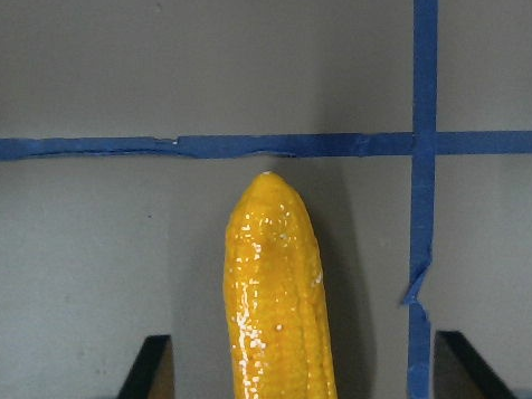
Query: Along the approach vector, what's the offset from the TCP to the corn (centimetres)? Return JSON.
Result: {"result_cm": 3.6}
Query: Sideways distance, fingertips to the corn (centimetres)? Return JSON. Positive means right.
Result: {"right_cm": -0.5}
